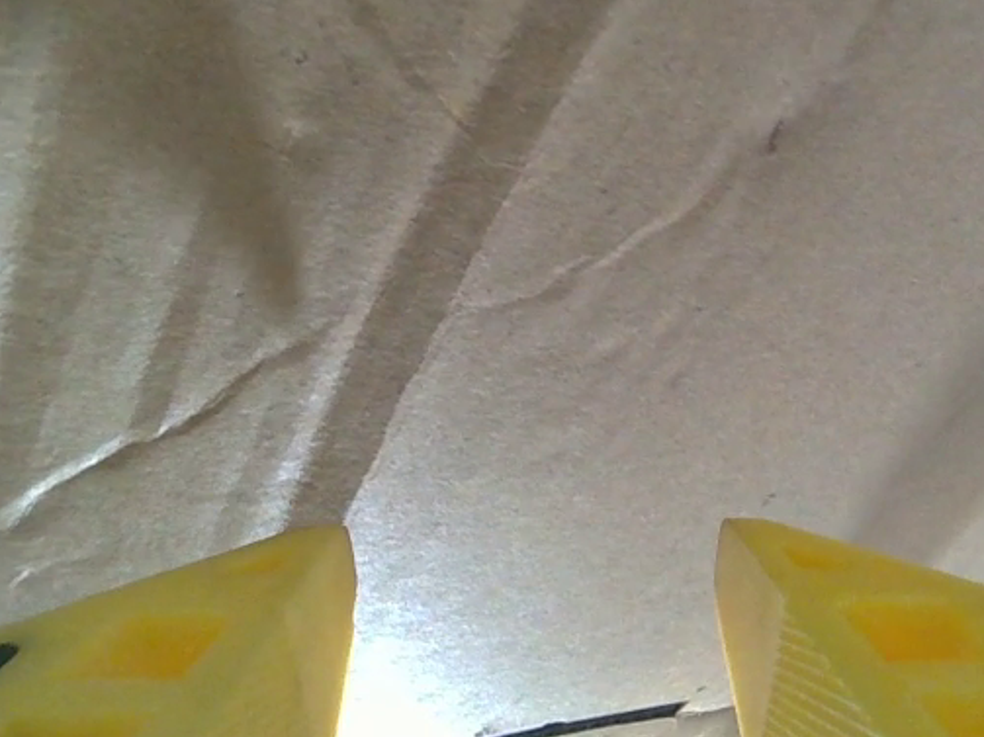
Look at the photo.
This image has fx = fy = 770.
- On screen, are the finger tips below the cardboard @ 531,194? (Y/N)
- Y
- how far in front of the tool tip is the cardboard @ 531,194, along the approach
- around 1.1 centimeters
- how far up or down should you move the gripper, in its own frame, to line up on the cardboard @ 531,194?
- 4.3 centimeters up
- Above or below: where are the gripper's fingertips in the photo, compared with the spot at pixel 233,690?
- above
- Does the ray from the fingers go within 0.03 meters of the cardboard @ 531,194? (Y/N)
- N
